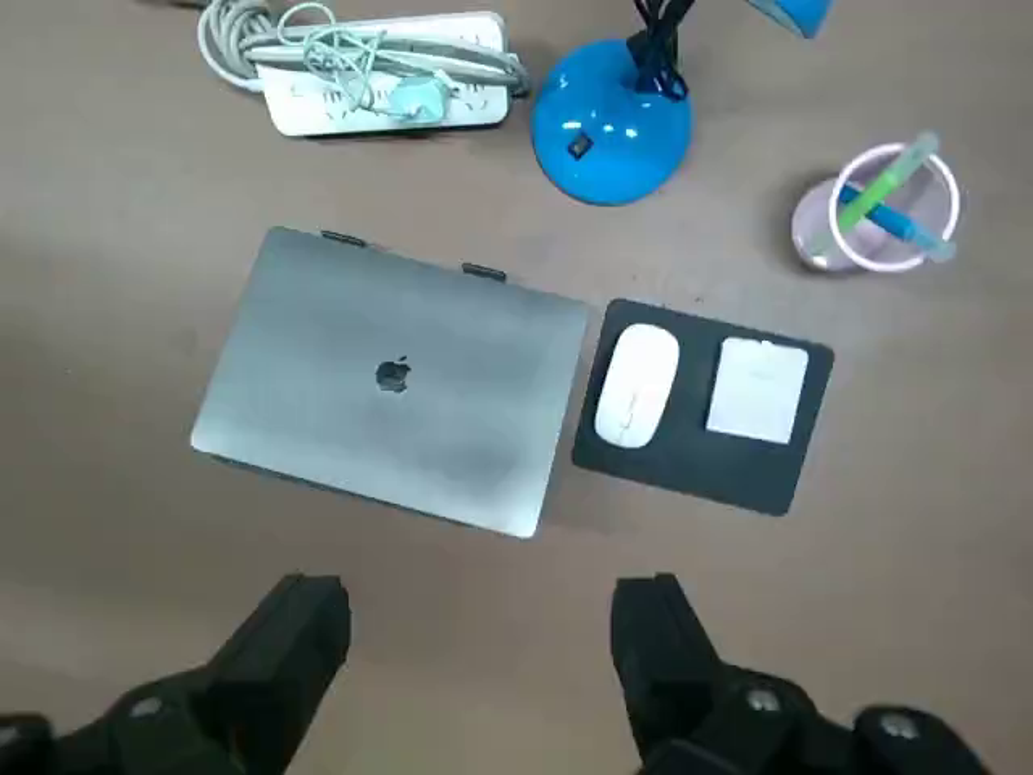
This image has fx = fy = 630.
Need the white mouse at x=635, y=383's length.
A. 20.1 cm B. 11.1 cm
B
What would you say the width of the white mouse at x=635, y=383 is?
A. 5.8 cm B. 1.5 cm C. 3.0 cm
A
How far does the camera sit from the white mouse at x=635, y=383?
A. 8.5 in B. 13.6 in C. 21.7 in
C
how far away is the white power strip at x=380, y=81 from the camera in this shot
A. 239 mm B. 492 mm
B
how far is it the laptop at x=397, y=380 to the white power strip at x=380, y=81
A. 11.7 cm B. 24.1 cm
B
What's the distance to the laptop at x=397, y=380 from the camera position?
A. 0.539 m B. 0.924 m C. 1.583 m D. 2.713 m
A
